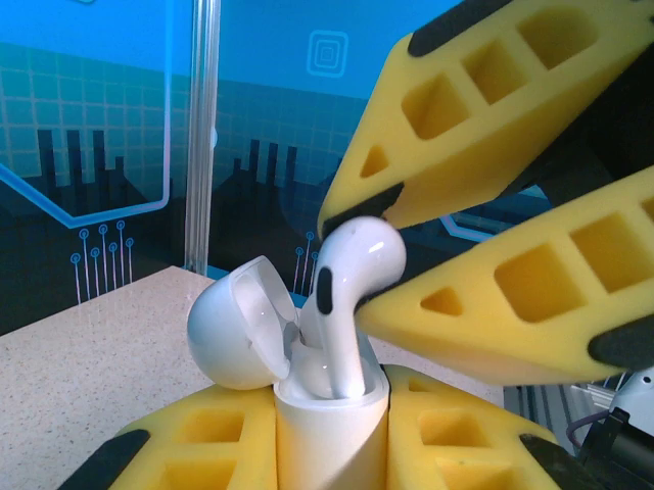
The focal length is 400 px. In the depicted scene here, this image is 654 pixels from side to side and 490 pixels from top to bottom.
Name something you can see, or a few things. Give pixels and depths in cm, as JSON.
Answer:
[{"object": "white earbud", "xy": [353, 276], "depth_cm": 6.6}, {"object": "open white charging case", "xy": [327, 424], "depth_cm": 6.4}]

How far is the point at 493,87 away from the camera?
0.243 feet

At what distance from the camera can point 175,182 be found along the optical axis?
0.83m

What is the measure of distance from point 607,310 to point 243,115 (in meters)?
0.82

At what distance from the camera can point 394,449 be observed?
0.06 m

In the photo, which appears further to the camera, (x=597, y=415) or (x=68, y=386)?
(x=68, y=386)

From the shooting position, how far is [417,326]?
64 millimetres

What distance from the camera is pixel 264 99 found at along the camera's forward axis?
2.550 ft

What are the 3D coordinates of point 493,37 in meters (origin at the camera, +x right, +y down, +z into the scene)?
(0.029, -0.037, 0.070)

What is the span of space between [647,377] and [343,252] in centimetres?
41.8

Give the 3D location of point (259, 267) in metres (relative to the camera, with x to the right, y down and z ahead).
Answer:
(-0.015, 0.005, 0.088)

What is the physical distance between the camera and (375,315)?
0.218 feet

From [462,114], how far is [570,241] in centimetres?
2.8

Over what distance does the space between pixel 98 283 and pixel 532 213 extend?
76.4cm

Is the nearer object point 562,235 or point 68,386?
point 562,235

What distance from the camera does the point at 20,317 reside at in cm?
59.9

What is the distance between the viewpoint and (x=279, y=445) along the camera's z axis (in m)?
0.07

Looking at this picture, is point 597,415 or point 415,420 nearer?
point 415,420
